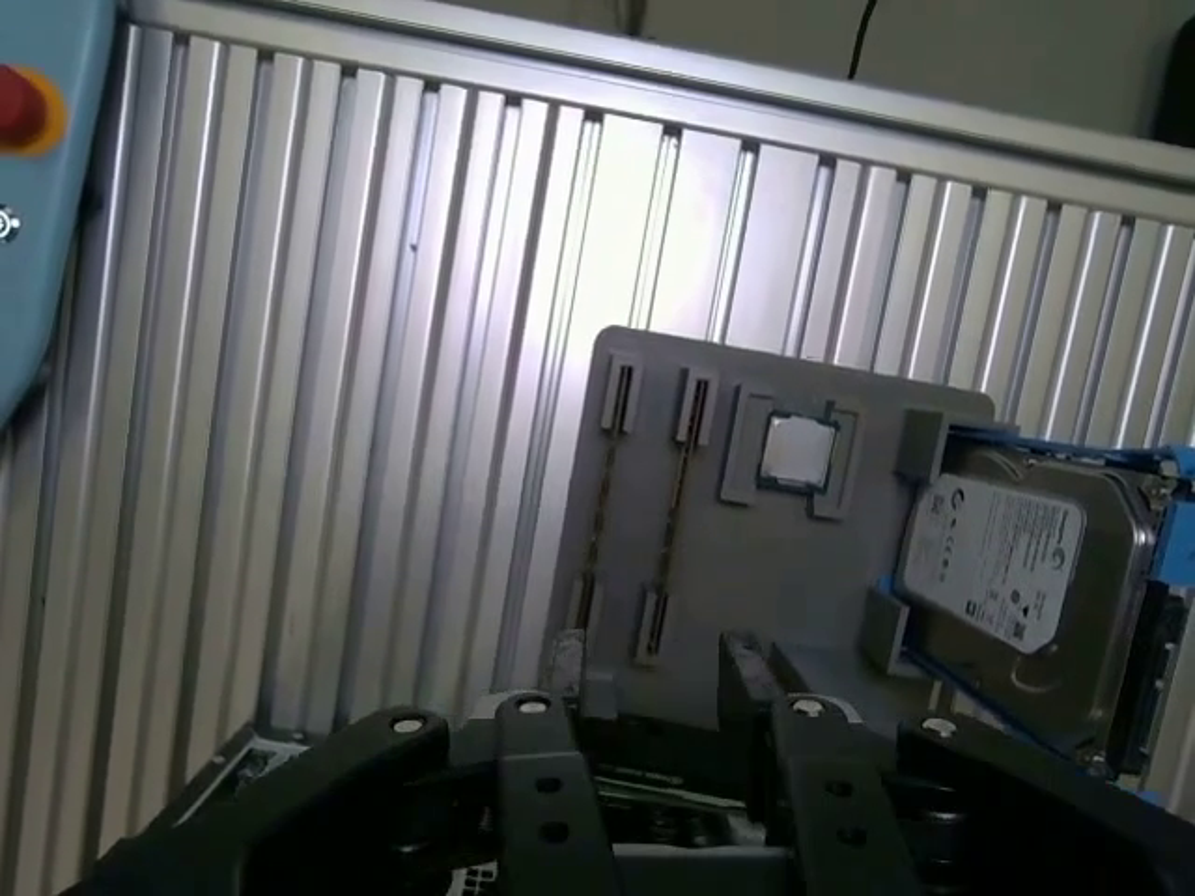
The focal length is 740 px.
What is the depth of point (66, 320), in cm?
35.9
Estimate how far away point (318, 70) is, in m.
0.35
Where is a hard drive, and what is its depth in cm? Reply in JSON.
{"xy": [1009, 562], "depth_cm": 28.8}
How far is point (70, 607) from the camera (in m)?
0.37
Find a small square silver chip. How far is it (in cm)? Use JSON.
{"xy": [801, 450], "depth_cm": 35.7}
